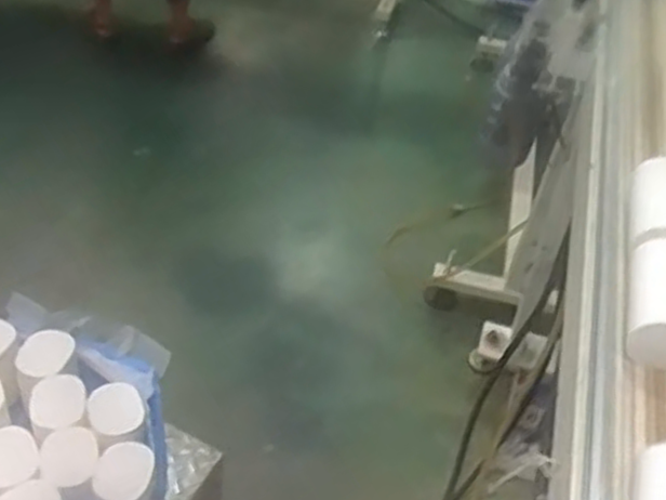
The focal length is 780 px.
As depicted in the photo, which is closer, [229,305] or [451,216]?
[229,305]

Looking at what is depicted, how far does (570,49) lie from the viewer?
1470 mm

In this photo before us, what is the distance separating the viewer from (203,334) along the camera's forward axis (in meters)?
2.302

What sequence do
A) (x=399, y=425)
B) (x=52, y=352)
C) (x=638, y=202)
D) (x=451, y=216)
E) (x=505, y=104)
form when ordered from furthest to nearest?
1. (x=451, y=216)
2. (x=399, y=425)
3. (x=505, y=104)
4. (x=52, y=352)
5. (x=638, y=202)

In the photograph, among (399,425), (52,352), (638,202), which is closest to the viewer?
(638,202)

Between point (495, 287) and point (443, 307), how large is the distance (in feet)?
0.541

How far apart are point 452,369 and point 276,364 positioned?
20.00 inches

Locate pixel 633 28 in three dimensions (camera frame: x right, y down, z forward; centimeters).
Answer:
(49.6, -36.6, 130.9)

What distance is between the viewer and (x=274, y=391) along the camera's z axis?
2245mm

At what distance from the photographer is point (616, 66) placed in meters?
1.261

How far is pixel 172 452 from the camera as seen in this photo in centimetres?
132.2

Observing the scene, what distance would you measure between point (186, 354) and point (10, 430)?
112.5 centimetres

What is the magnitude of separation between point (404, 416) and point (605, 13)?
1.211 m

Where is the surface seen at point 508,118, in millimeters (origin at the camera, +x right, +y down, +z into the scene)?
(375, -280, 1680)

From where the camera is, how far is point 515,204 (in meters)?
2.688

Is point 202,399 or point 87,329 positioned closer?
point 87,329

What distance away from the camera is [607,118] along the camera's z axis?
1202mm

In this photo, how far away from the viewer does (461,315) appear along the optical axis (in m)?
2.336

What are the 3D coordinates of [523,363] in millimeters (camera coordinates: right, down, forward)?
(508, 301, 2095)

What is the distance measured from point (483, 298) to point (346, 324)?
1.367ft

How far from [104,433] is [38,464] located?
103 mm

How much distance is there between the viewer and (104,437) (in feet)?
3.829

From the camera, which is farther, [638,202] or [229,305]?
[229,305]
